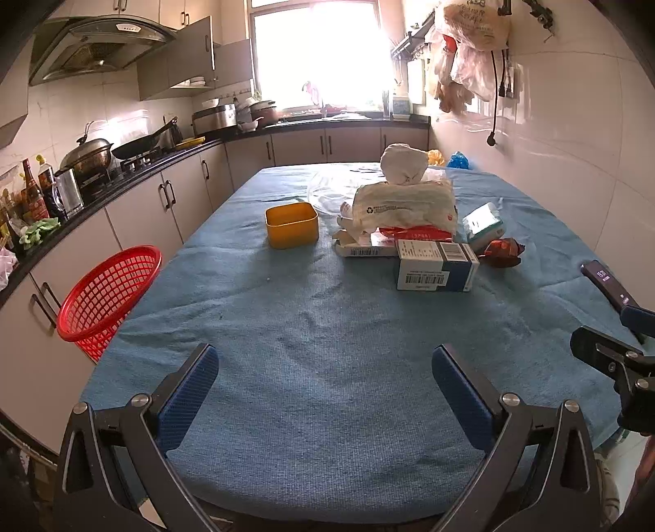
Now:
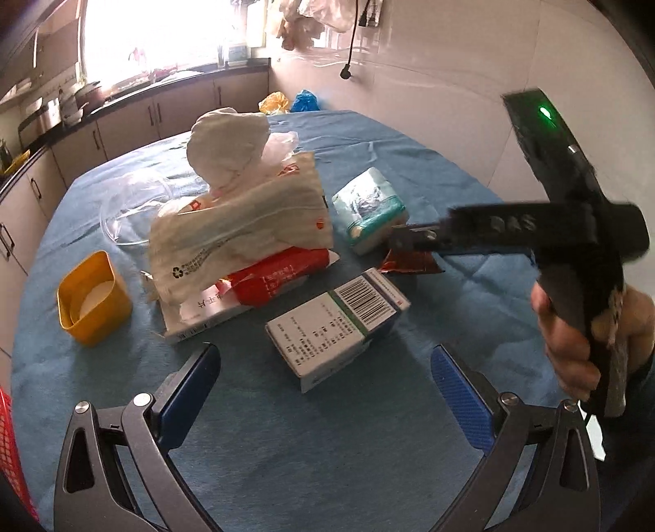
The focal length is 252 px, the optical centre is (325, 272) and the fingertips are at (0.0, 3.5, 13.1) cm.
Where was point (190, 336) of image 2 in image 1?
[358, 256]
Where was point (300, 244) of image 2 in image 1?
[436, 225]
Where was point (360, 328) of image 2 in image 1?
[443, 257]
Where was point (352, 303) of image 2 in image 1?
[445, 249]
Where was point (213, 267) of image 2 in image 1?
[387, 218]
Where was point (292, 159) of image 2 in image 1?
[440, 180]
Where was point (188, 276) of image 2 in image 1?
[375, 214]
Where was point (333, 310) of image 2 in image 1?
[434, 247]
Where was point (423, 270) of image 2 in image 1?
[510, 265]
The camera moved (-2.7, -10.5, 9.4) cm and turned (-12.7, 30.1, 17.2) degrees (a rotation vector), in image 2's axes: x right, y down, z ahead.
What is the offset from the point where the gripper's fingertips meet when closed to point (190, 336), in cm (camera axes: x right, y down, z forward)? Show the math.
Same point in image 1: (358, 256)
Lens distortion: noticeable, but triangulation still works here
Without the rotation = (358, 256) rotated by (12.7, -30.1, -17.2) degrees = (203, 205)
Parallax in y = 205 - 336 = -131 px
Pixels from centre = 205 - 272 = -67 px
Depth = (focal length · move down - pixels from centre · move ahead) / parallax = (252 · (-10.5) - (-67) · 9.4) / (-131) = (-2646 - (-629.8)) / (-131) = -2016.2 / (-131) = 15.4 cm
Right of the camera ≈ -9.4 cm
Down from the camera ≈ 4.5 cm
Offset = (right, down, depth) - fingertips = (-9.4, 4.5, 15.4) - (0.0, 3.5, 13.1) = (-9.4, 1.0, 2.3) cm
Between the fingers? no
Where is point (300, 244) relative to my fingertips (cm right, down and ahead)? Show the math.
Same point in image 1: (436, 225)
Lens distortion: too large to triangulate
Depth ≈ 16.4 cm
Right of the camera = (x - centre x) · depth / focal length = (300 - 325) · 16.4 / 252 = -1.6 cm
Down from the camera = (y - centre y) · depth / focal length = (244 - 272) · 16.4 / 252 = -1.8 cm
Offset = (right, down, depth) - fingertips = (-1.6, -1.8, 16.4) - (0.0, 3.5, 13.1) = (-1.6, -5.3, 3.3) cm
Between the fingers? no
